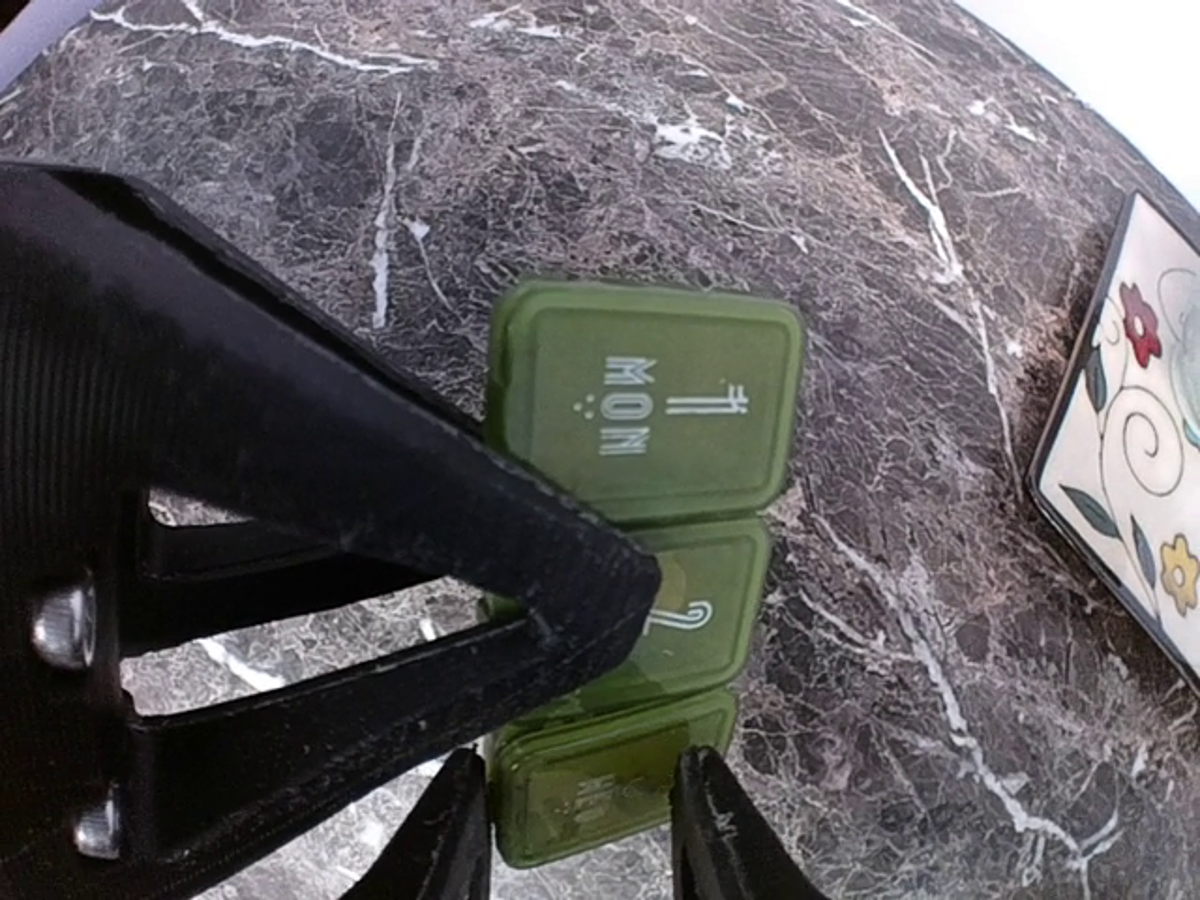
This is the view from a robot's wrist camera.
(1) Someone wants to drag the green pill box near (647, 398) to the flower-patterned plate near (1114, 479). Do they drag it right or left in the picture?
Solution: right
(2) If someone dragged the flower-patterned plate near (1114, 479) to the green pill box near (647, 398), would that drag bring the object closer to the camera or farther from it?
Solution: closer
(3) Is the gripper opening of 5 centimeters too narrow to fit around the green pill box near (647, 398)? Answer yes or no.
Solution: no
